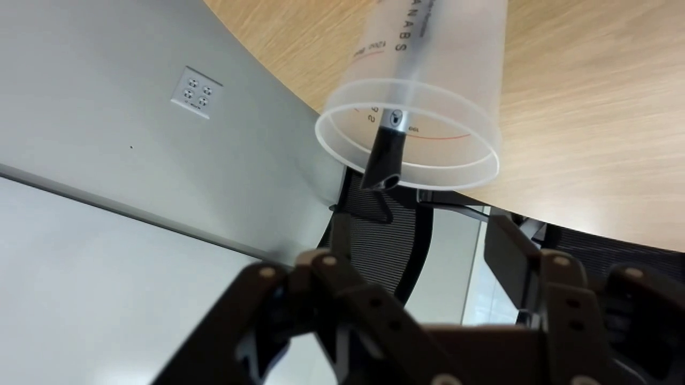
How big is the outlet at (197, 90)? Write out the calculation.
Physical size: about 12.2 cm
Endpoints: (189, 110), (204, 75)
Size in the image = sqrt((204 - 189)^2 + (110 - 75)^2) = 38 px
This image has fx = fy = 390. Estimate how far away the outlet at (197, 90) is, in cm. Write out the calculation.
Distance from the camera = focal length * physical size / size in the image = 390 * 12.2 / 38 = 125.2 cm
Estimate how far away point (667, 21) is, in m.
0.217
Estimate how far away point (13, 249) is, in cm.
92.6
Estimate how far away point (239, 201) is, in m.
1.251
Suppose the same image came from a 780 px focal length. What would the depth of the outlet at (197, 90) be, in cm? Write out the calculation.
Distance from the camera = focal length * physical size / size in the image = 780 * 12.2 / 38 = 250.4 cm
